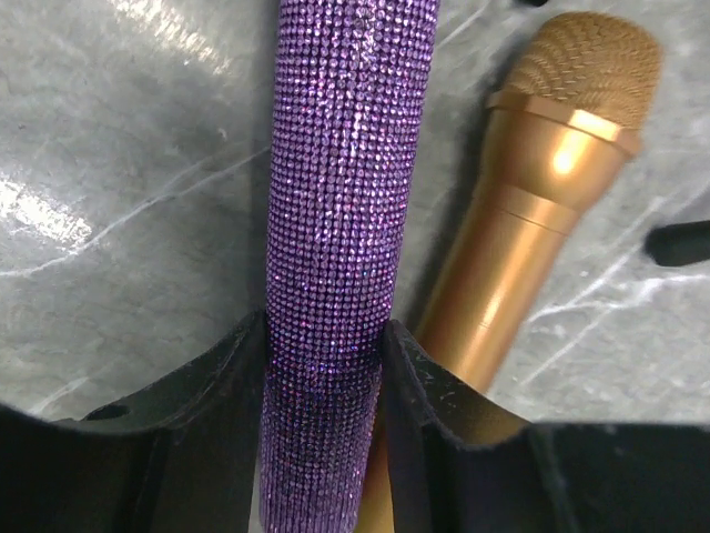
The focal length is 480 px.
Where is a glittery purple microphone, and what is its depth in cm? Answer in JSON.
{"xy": [354, 43], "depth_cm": 10.3}
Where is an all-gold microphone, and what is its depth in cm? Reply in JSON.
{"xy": [569, 106], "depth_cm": 13.2}
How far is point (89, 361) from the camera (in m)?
0.153
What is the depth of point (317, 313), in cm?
12.6
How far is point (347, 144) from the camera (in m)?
0.111
